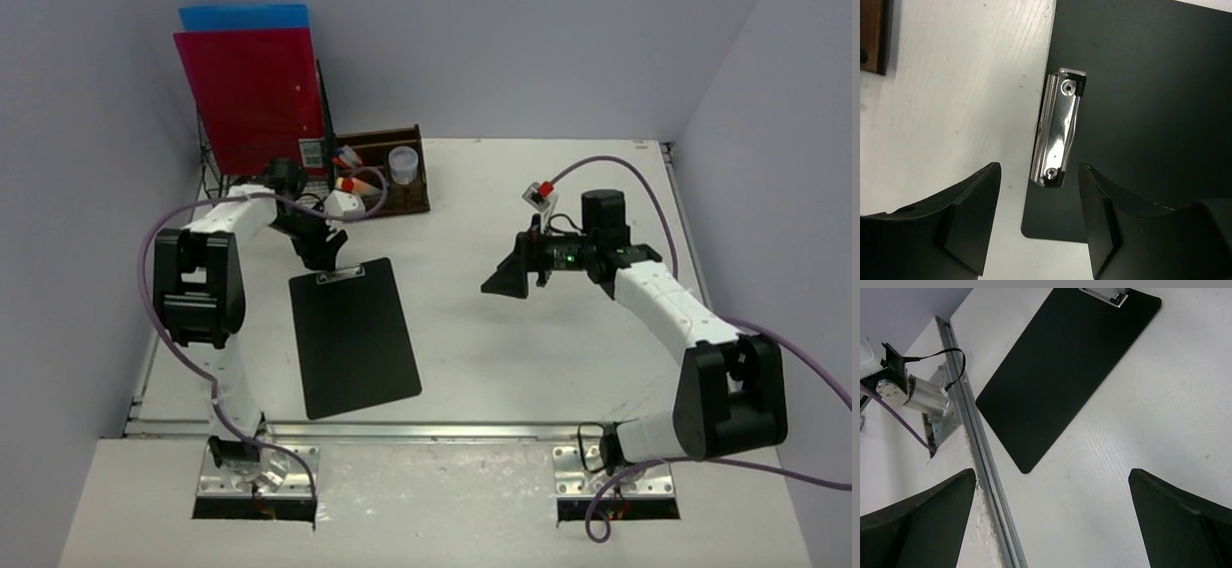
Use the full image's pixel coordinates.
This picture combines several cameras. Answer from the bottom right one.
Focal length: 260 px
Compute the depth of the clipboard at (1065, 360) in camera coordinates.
The camera is separated from the clipboard at (1065, 360) by 40.9 centimeters.
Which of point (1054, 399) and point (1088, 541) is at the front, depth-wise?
Depth-wise, of point (1054, 399) and point (1088, 541), the nearer is point (1088, 541).
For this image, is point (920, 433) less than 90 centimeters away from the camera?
Yep
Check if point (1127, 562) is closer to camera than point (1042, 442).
Yep
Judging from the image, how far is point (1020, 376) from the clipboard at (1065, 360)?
The segment joining point (1020, 376) and the clipboard at (1065, 360) has a length of 9.4 centimeters.
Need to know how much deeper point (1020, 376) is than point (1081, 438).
The offset in depth of point (1020, 376) relative to point (1081, 438) is 11.0 centimeters.
